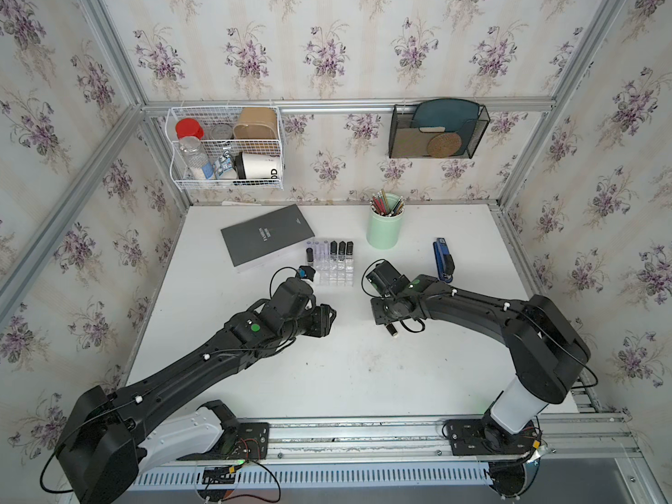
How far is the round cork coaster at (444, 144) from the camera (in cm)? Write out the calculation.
Edges: (427, 149), (460, 140)
Physical span ≈ 9.6 cm
Span in the image = sqrt((460 - 427)^2 + (149 - 140)^2) = 34 px
Focal length ≈ 330 px
Depth = focal length * physical span / span in the image = 330 * 9.6 / 34 = 93.2 cm
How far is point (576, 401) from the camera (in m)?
0.81
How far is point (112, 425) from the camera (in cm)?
46.2
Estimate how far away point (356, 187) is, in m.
1.23
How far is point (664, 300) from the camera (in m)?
0.69
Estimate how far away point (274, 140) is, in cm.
93.4
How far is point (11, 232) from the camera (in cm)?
59.9
